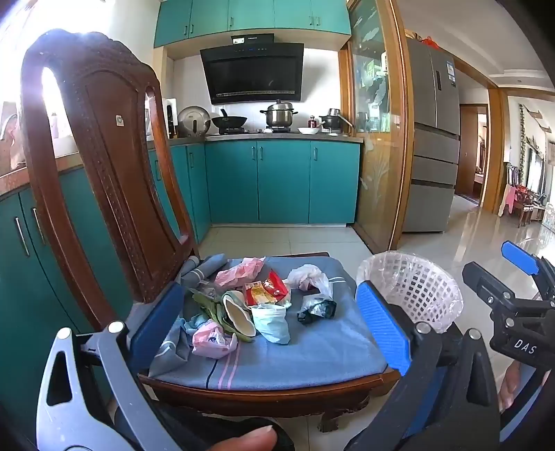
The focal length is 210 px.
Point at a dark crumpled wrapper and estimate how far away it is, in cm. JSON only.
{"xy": [317, 309], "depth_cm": 36.6}
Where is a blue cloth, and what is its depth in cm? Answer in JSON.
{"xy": [295, 357], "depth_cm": 30.3}
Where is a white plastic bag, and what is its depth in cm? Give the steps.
Location: (309, 278)
Opposite edges: (288, 273), (329, 283)
Span in the image = sqrt((329 - 288)^2 + (283 - 273)^2) = 42 px
Physical span ≈ 9.3 cm
Depth = focal length * physical span / span in the image = 210 * 9.3 / 42 = 46.5 cm
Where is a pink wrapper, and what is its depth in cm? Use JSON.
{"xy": [212, 340], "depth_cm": 28.8}
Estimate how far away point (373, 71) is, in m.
1.144
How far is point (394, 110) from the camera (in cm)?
100.6
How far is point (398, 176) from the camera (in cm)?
106.2
